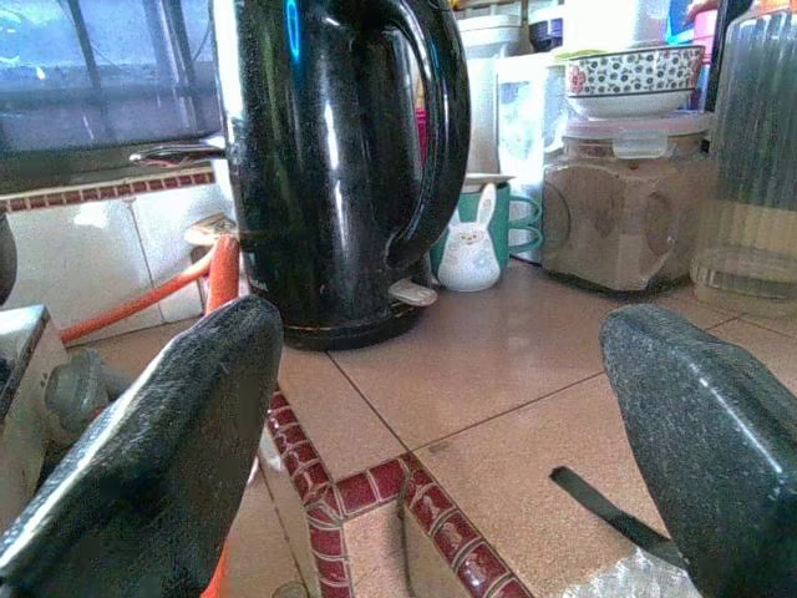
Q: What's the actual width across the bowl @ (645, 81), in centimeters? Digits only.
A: 5
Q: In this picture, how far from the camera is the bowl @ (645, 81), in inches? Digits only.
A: 15
